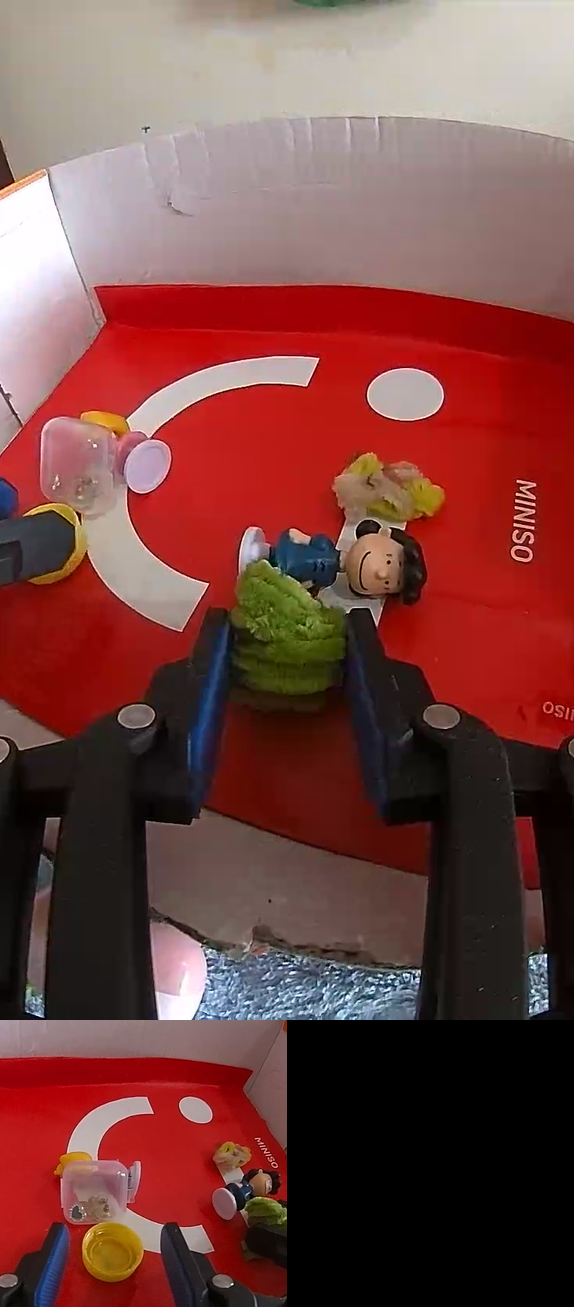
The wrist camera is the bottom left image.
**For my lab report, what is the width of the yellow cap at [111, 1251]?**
around 3.1 centimetres

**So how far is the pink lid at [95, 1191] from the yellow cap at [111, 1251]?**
around 3.3 centimetres

